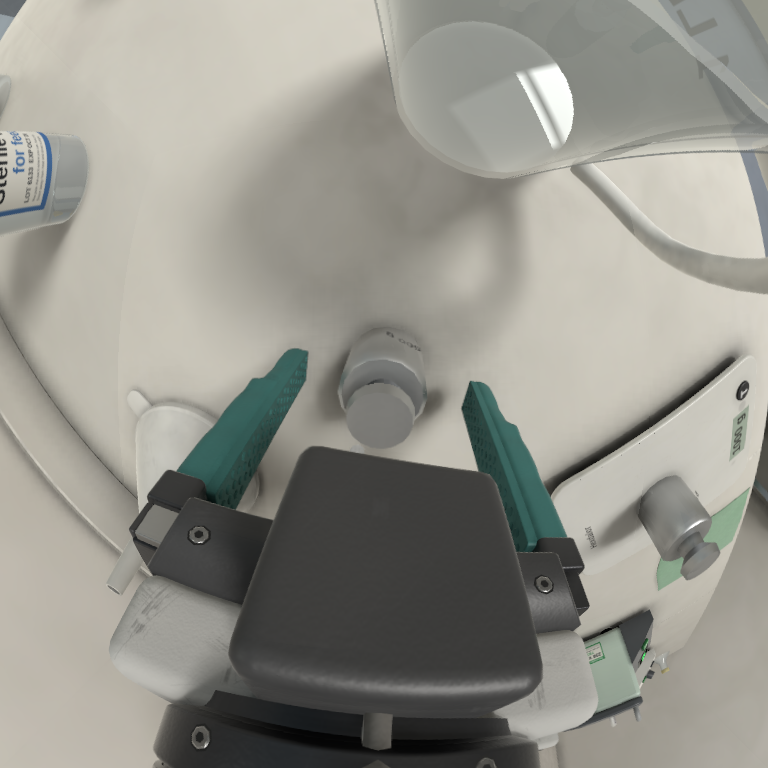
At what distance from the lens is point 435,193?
0.489 feet

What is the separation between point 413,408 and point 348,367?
35 millimetres

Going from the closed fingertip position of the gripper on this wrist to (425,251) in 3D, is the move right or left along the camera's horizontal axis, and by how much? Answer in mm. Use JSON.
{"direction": "right", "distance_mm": 20}

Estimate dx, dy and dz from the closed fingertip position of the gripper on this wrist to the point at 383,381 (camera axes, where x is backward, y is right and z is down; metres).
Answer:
(0.022, -0.002, 0.001)

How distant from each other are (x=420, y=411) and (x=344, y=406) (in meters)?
0.035

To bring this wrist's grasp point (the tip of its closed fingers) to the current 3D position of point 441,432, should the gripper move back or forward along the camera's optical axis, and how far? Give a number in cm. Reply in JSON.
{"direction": "forward", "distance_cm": 4.3}

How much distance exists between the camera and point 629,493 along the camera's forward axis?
21.1 cm

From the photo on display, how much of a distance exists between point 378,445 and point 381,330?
0.064m

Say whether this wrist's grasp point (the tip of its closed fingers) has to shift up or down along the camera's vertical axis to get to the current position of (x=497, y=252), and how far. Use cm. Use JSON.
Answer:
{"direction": "up", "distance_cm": 6.6}

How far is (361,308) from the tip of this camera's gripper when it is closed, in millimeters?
42

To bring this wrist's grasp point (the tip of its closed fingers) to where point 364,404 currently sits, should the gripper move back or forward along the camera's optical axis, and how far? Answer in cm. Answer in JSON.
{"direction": "back", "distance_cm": 3.8}

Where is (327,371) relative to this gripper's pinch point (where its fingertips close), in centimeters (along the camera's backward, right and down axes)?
(-2.7, -3.5, -0.5)

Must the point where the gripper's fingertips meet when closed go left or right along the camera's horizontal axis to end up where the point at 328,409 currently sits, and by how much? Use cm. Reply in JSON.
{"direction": "left", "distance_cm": 3.6}

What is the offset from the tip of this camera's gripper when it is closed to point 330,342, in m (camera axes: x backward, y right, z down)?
(-0.019, -0.032, -0.021)

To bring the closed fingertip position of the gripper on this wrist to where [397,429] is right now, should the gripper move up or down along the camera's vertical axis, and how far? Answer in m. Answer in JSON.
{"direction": "down", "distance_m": 0.020}

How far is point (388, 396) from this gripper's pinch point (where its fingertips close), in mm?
41

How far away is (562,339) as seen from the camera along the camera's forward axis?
17.9 centimetres

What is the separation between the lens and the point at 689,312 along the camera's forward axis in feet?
0.532

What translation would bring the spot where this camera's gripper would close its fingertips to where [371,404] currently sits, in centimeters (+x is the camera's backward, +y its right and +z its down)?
(3.8, -0.6, 1.0)

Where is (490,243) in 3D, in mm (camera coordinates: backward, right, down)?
(-159, 55, -72)
